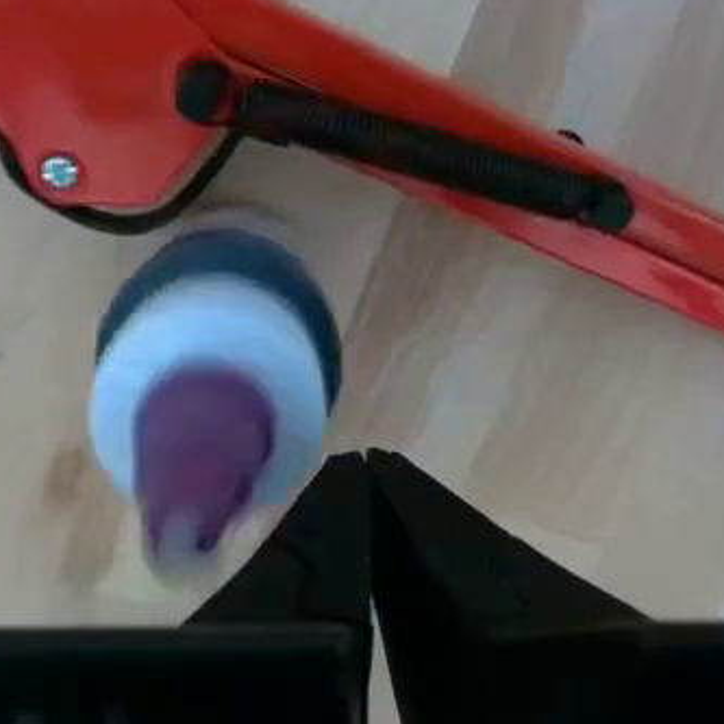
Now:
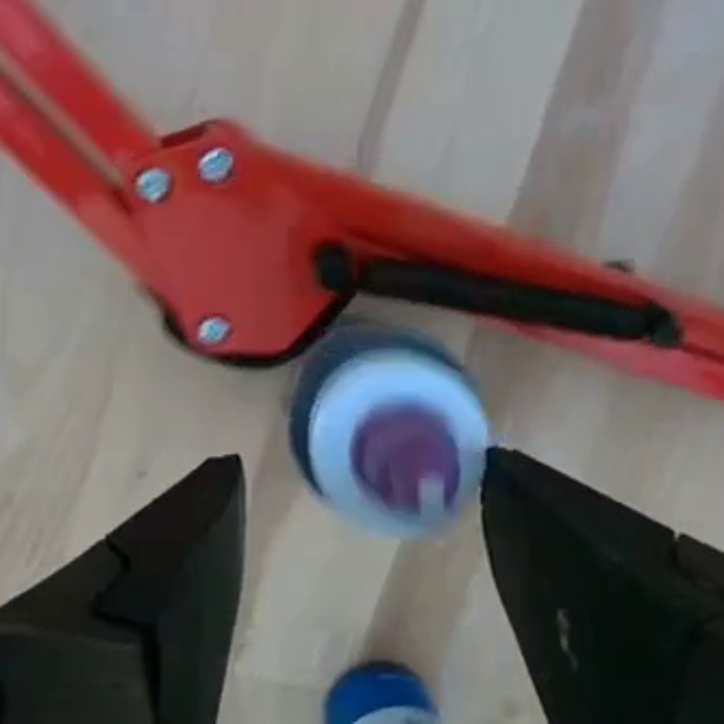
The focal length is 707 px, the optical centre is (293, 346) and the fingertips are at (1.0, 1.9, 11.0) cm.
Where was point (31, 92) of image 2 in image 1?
out of view
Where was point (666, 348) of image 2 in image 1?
[610, 235]
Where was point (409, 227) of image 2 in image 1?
[306, 50]
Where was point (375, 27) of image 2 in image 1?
out of view
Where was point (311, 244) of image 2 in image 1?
[179, 62]
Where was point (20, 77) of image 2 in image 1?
out of view
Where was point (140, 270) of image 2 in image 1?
out of view
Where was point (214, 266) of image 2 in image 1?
[55, 82]
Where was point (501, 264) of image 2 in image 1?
[420, 110]
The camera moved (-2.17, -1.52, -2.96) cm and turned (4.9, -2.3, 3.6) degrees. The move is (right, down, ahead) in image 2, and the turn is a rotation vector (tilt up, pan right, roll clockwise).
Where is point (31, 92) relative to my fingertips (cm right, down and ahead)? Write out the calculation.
In image 1: out of view, so can't triangulate
Estimated depth ≈ 14.2 cm
Right of the camera = (x - centre x) × depth / focal length = (31 - 293) × 14.2 / 707 = -5.3 cm
Down from the camera = (y - centre y) × depth / focal length = (92 - 346) × 14.2 / 707 = -5.1 cm
From the fingertips = (right, down, depth) - fingertips = (-5.3, -5.1, 14.2) - (1.0, 1.9, 11.0) = (-6.3, -7.0, 3.2) cm
Would closing now pinch that exact spot? no
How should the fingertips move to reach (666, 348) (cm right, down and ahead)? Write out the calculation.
In image 1: (610, 235)
Lens distortion: small
Corrected for the turn = (610, 235) rotated by (-4.9, 2.3, -3.6) degrees = (635, 274)
Disparity in y = 274 - 348 = -74 px
Pixels from centre = 274 - 346 = -72 px
Depth = (focal length × move down - pixels from centre × move ahead) / disparity = (707 × (-1.52) - (-72) × (-2.96)) / (-74) = (-1074.64 - 213.12) / (-74) = -1287.76 / (-74) = 17.4 cm
Right of the camera = (x - centre x) × depth / focal length = (666 - 293) × 17.4 / 707 = 9.2 cm
Down from the camera = (y - centre y) × depth / focal length = (348 - 346) × 17.4 / 707 = 0.0 cm
From the fingertips = (right, down, depth) - fingertips = (9.2, 0.0, 17.4) - (1.0, 1.9, 11.0) = (8.2, -1.9, 6.4) cm
Would closing now pinch that exact spot? no
